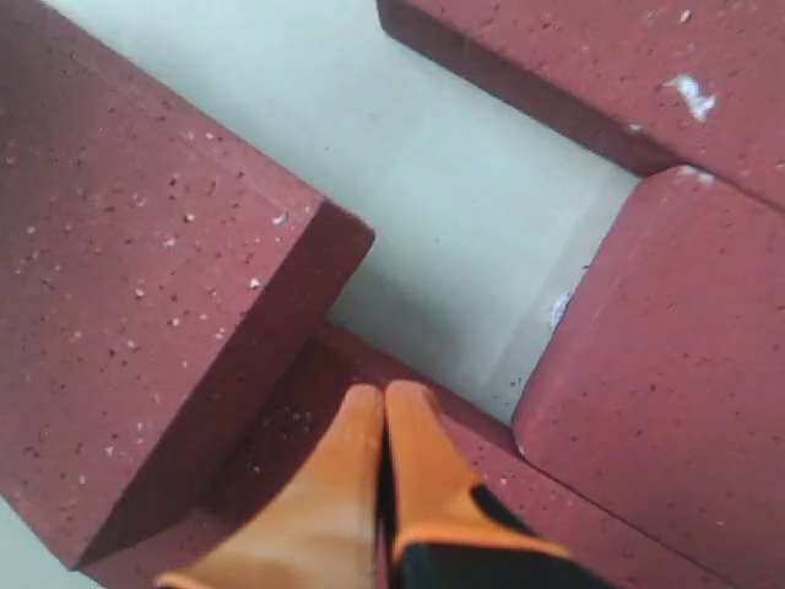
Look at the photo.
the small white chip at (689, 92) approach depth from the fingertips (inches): 4.4
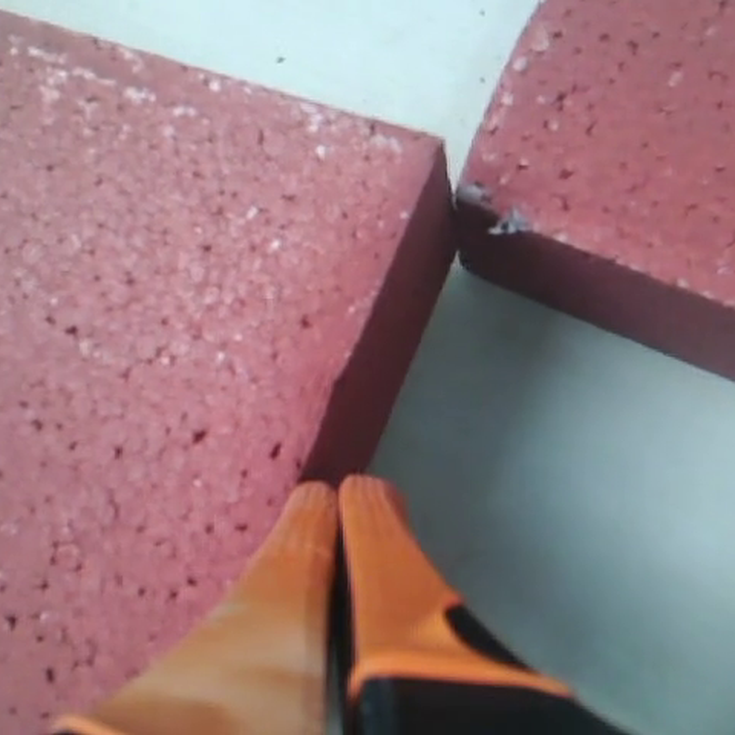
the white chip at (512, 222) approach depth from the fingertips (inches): 1.5
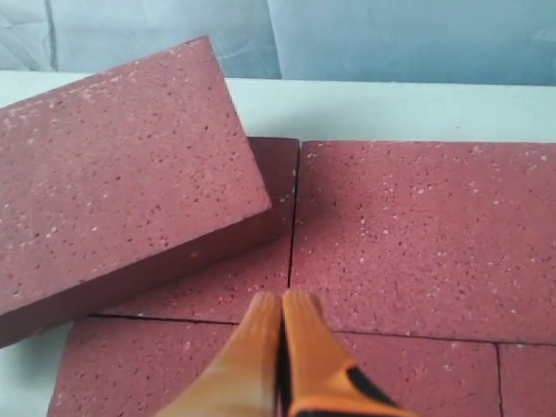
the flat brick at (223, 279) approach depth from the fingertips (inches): 5.3
